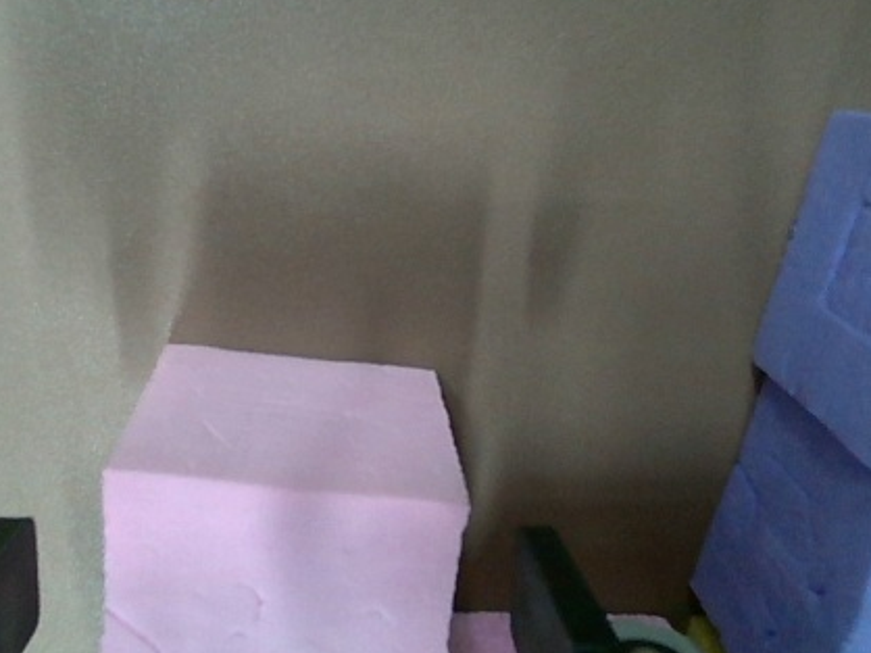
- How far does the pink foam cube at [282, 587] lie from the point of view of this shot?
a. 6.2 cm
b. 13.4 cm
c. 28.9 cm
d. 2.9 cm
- b.
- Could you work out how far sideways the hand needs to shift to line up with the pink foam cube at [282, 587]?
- Right by 0.3 cm
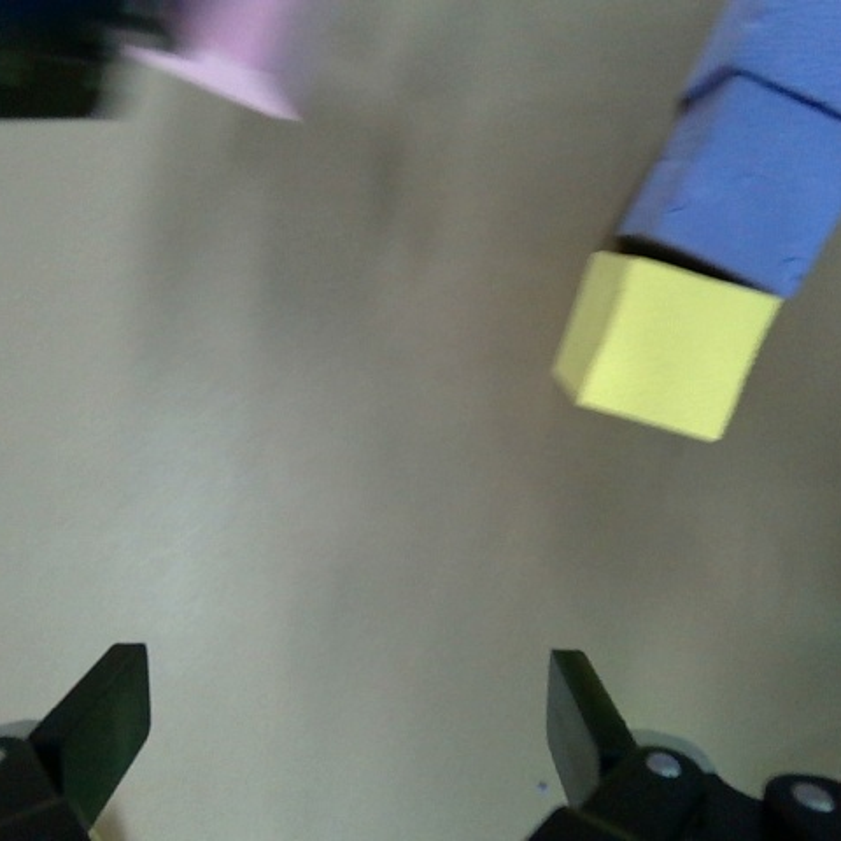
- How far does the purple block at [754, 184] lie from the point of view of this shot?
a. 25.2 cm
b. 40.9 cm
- a.
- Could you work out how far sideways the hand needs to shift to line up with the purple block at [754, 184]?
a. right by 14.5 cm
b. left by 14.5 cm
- a.
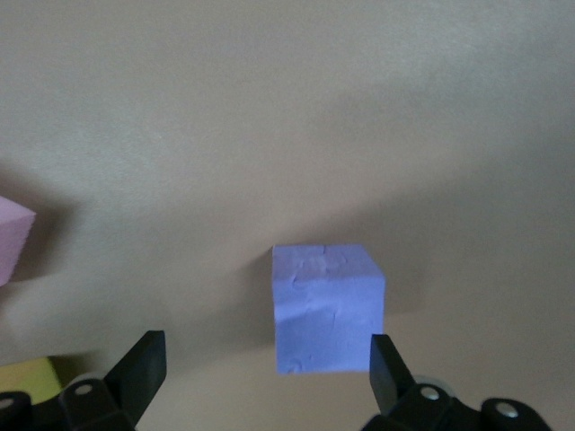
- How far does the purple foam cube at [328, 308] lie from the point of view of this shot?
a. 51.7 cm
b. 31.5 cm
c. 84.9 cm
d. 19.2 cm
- d.
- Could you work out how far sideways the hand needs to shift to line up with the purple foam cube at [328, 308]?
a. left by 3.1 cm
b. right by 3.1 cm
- b.
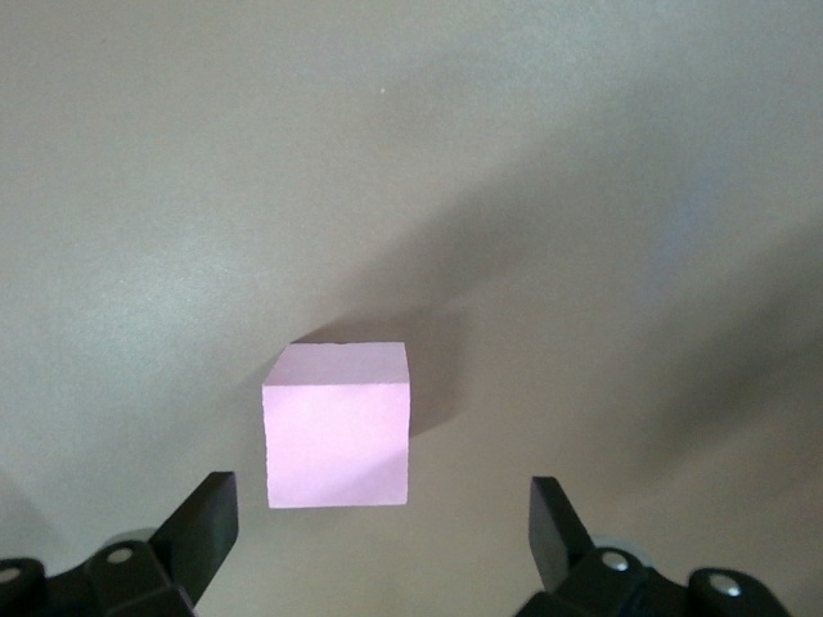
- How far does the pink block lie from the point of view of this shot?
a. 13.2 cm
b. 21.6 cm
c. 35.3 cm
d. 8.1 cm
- b.
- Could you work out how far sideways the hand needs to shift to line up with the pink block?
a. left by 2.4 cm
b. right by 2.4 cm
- a.
